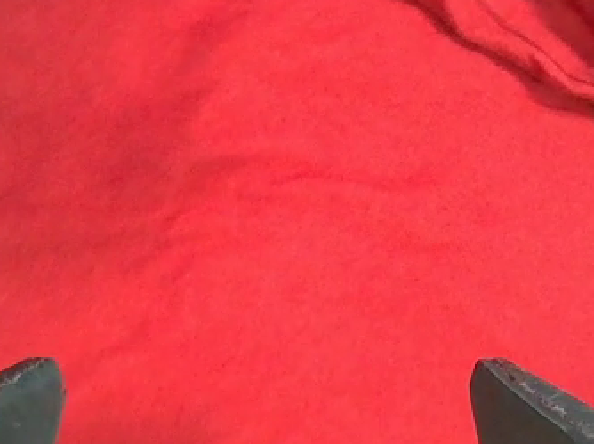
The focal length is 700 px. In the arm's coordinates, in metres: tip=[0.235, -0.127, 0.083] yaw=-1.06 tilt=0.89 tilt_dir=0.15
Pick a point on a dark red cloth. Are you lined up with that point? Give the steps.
Dark red cloth: at (264, 142)
Spot straight below the gripper: (176, 332)
Gap right in the image ≈ 0.028 m
Gap up in the image ≈ 0.059 m
Image right, in the arm's axes = (cos(yaw), sin(yaw)) = (cos(-1.06), sin(-1.06)) = (0.489, -0.872)
Image up, in the arm's axes = (-sin(yaw), cos(yaw)) = (0.872, 0.489)
Move = gap right × image right + gap up × image up = 0.028 × (0.489, -0.872) + 0.059 × (0.872, 0.489) = (0.065, 0.004) m
Target = tip + move = (0.235, -0.127) + (0.065, 0.004) = (0.300, -0.123) m
Length of the move = √(0.065² + 0.004²) = 0.065 m
Lined up (within 0.02 m)? 0.065 ≥ 0.02, so no
